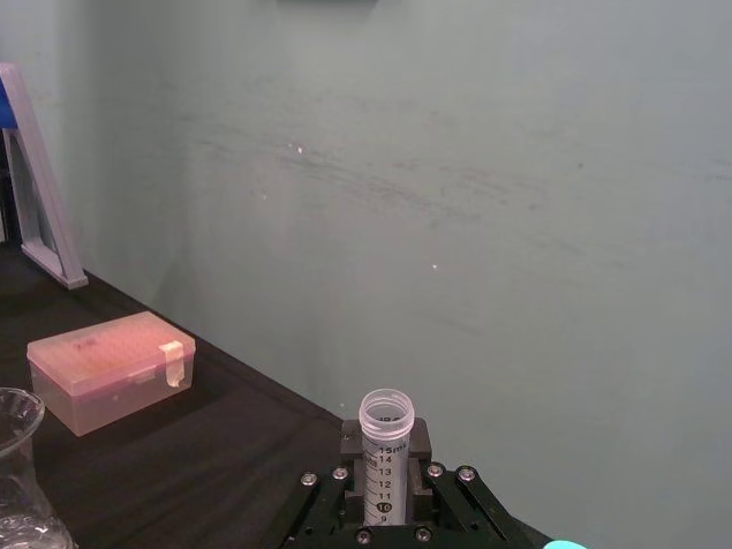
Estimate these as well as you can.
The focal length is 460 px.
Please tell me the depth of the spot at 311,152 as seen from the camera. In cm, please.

82.6

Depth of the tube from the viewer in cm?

14.2

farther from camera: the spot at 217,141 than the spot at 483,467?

yes

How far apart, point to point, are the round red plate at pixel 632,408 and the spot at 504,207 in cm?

not in view

